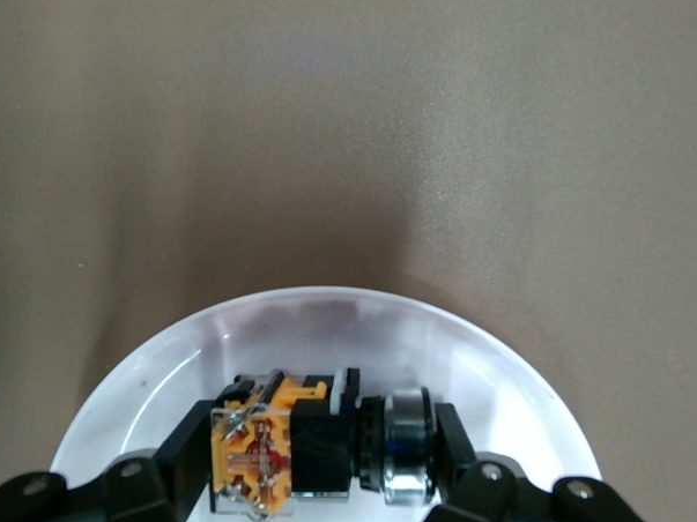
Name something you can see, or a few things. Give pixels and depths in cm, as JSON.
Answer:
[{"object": "small white plate", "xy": [333, 314], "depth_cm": 14.6}, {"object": "orange switch", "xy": [314, 444], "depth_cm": 12.9}]

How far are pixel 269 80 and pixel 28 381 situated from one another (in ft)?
0.44

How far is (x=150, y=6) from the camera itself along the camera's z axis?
0.14 metres

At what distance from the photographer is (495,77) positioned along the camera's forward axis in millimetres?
143

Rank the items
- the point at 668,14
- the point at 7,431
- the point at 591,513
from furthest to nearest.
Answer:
the point at 7,431 → the point at 668,14 → the point at 591,513

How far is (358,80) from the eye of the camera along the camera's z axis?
14.4 cm

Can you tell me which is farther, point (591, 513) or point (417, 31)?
point (417, 31)

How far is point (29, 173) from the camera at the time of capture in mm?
150

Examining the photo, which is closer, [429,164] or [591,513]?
[591,513]

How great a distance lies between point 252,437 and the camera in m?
0.13

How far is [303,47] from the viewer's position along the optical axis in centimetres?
14.3

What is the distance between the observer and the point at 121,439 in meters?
0.15

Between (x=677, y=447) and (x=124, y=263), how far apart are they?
0.21 m

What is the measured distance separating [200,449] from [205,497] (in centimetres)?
3.6

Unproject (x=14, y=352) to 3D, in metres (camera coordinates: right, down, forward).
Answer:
(-0.117, 0.032, 0.159)

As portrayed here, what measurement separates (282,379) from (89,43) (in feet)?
0.41

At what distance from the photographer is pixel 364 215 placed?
0.15m

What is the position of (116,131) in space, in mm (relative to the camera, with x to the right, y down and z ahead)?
(-76, -43, 148)
